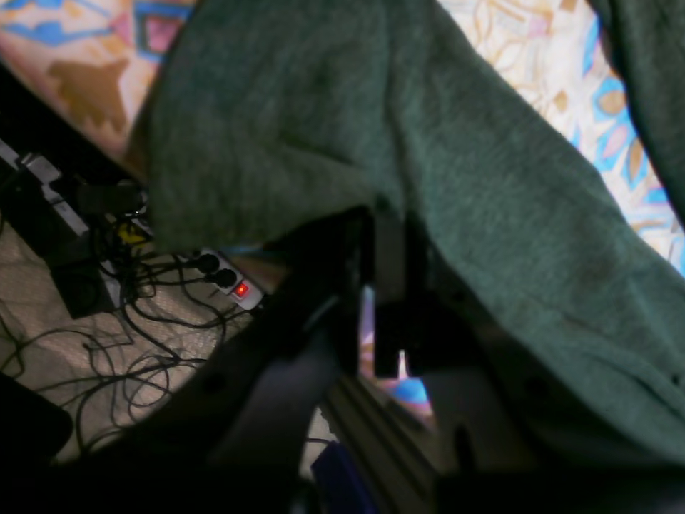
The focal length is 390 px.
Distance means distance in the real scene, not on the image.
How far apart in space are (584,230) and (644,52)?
0.080 m

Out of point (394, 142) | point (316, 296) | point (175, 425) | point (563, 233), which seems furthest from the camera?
point (563, 233)

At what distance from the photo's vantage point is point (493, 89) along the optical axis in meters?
0.114

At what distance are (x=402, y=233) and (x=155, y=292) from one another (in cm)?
78.6

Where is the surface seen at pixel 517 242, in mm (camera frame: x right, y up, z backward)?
(59, 5, -126)

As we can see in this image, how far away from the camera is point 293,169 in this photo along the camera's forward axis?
0.099 metres

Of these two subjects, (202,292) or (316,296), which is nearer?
(316,296)

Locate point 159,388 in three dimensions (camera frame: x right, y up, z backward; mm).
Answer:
(-365, -266, -821)

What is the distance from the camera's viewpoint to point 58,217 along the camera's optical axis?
0.679 metres

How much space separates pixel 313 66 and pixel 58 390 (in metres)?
0.895

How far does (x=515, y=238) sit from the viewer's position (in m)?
0.125

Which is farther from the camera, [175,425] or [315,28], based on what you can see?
[315,28]

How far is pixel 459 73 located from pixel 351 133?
0.040 meters

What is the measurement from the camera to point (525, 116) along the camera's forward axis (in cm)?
11.8

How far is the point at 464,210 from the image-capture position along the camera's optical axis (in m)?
0.118

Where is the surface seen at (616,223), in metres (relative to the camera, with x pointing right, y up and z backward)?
(0.103, 0.013, -0.134)

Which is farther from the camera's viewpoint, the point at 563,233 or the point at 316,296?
the point at 563,233

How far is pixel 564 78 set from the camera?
138mm

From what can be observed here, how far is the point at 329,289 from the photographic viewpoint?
0.084 m

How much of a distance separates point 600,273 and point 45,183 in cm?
78.5

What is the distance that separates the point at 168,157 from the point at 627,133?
0.175 meters

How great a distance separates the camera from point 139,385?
808 mm

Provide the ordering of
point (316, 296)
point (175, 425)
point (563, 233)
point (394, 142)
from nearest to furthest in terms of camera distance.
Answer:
point (175, 425) < point (316, 296) < point (394, 142) < point (563, 233)
